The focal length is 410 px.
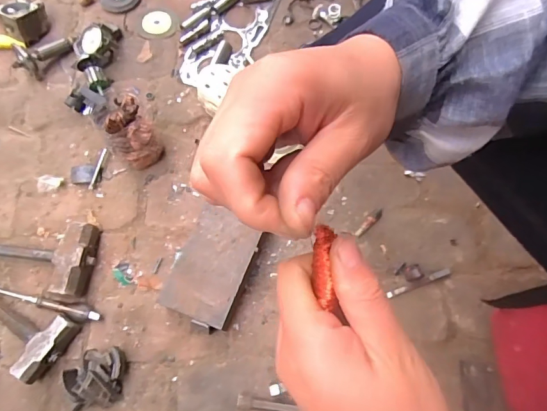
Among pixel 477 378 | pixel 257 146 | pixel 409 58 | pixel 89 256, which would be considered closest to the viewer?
pixel 257 146

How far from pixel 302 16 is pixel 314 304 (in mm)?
858

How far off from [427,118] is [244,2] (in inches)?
30.96

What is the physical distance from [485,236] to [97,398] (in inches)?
28.17

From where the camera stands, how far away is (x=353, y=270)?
18.5cm

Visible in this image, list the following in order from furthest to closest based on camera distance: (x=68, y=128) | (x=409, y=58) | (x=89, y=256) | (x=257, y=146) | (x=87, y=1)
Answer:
1. (x=87, y=1)
2. (x=68, y=128)
3. (x=89, y=256)
4. (x=409, y=58)
5. (x=257, y=146)

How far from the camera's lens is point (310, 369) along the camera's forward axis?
0.178 meters

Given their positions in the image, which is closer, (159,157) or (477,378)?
(477,378)

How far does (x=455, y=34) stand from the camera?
0.230 m

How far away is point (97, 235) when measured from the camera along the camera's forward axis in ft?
2.473

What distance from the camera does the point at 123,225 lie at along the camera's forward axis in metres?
0.772

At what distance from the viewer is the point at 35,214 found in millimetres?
779

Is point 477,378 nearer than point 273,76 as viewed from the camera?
No

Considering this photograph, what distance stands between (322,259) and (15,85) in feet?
3.010

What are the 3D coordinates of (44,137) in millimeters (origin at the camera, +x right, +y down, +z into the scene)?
(-459, -136, 829)

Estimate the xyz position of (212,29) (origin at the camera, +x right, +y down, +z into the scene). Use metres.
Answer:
(-0.134, -0.388, 0.907)

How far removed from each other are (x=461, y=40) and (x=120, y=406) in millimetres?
703

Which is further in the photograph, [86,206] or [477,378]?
[86,206]

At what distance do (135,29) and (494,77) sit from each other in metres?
0.848

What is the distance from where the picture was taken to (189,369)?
0.689 m

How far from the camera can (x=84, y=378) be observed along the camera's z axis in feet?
2.157

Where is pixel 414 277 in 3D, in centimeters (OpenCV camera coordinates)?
(25.0, 12.8, 73.0)

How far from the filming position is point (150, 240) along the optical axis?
0.759 meters
